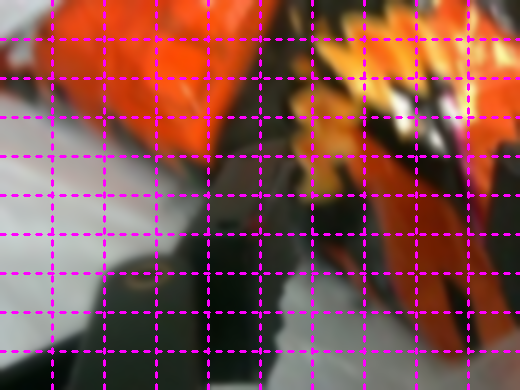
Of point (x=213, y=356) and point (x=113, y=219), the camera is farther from point (x=113, y=219).
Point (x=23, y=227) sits 0.210 metres from the camera.
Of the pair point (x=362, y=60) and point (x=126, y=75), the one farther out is point (x=126, y=75).
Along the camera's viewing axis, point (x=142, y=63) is 0.190 metres out.
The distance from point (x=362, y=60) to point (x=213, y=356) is 0.108 metres.
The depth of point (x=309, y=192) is 0.163 metres.
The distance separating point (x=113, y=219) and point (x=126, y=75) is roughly 0.051 metres.
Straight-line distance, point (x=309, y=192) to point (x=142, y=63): 0.075 metres.
